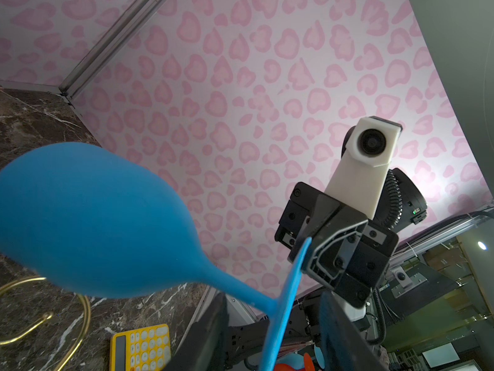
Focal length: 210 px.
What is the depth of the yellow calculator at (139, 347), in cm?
45.9
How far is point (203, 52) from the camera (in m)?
0.61
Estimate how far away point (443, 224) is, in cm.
68.4
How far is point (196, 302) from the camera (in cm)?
64.8
